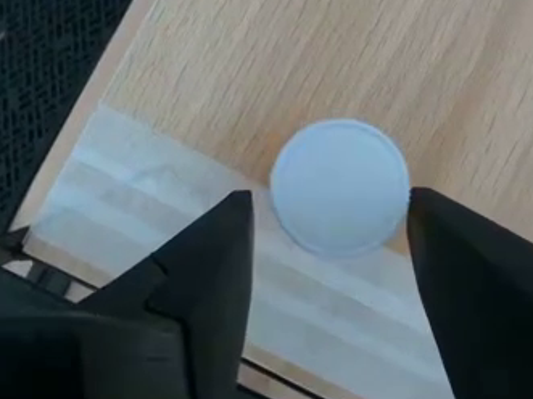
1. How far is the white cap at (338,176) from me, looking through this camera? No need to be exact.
It's 0.09 meters away.
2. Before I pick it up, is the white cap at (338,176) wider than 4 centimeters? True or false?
false
